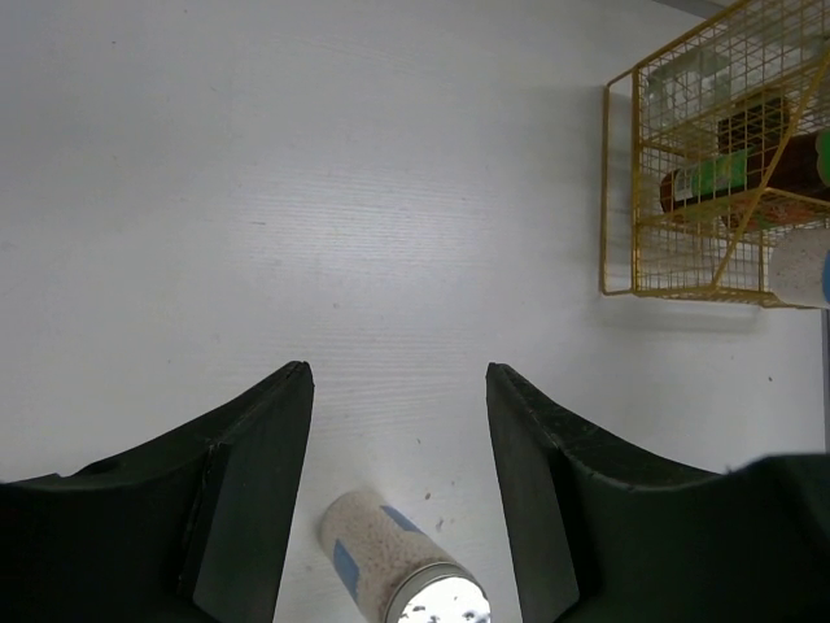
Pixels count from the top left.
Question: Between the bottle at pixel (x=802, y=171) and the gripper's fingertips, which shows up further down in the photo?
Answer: The gripper's fingertips

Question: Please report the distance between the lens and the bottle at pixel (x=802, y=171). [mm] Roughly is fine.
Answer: 379 mm

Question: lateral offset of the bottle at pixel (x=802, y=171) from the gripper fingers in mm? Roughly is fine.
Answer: Right 297 mm

